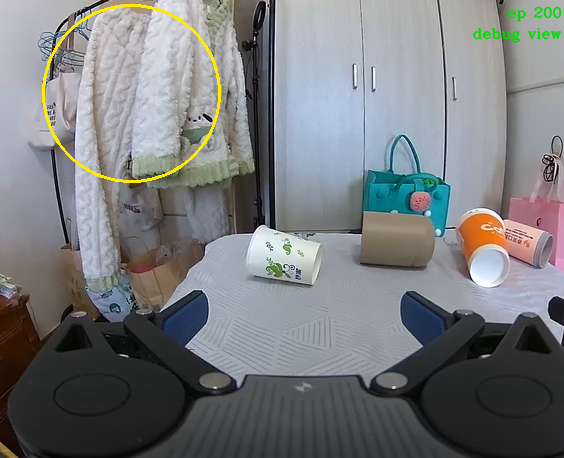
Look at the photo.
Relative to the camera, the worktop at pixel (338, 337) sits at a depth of 0.26 metres.
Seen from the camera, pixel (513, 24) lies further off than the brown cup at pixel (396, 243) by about 0.41 metres.
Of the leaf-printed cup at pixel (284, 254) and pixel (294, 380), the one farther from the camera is the leaf-printed cup at pixel (284, 254).
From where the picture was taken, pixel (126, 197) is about 1.11 metres away.
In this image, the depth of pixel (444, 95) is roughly 0.98 metres.
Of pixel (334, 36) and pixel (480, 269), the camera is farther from pixel (334, 36).
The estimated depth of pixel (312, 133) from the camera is 1.04 metres.
